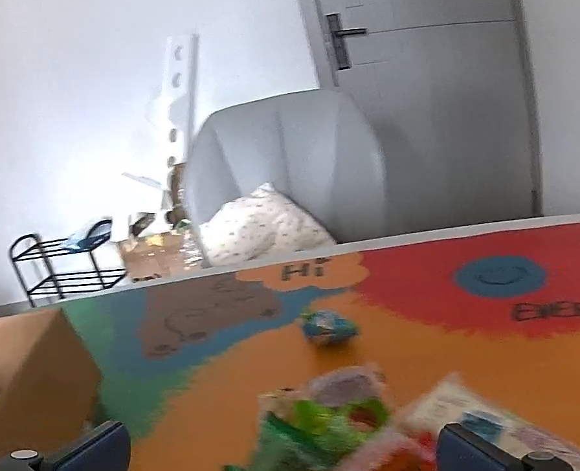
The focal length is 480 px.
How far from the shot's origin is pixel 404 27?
1781 mm

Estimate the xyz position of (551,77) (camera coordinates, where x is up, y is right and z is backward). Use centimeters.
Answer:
(61.7, 95.1, -153.6)

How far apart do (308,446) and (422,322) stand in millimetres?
186

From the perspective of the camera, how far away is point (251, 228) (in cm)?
105.4

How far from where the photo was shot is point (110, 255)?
211.8 centimetres

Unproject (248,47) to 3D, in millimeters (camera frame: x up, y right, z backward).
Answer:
(783, -166, -1895)

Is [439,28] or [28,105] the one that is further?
[28,105]

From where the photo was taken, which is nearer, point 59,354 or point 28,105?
point 59,354

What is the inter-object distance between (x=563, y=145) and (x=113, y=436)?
6.037ft

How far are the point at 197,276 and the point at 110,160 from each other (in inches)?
68.30

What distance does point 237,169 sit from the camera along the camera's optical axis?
1.160 metres

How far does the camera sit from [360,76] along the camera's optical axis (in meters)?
1.880

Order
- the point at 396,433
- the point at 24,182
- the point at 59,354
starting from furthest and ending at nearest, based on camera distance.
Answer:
1. the point at 24,182
2. the point at 59,354
3. the point at 396,433

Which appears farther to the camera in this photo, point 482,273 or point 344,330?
point 482,273

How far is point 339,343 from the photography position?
1.338 ft

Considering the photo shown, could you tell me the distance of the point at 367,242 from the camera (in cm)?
60.2

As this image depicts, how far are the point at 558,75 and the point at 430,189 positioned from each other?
0.762 m

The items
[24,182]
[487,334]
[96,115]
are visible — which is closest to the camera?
[487,334]

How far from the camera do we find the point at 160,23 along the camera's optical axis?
1.893 m

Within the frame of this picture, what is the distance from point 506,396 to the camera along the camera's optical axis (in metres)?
0.298

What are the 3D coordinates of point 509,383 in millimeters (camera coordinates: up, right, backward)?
(-101, 158, -308)

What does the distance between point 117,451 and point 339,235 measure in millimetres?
1024

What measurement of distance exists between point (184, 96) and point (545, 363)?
6.098ft
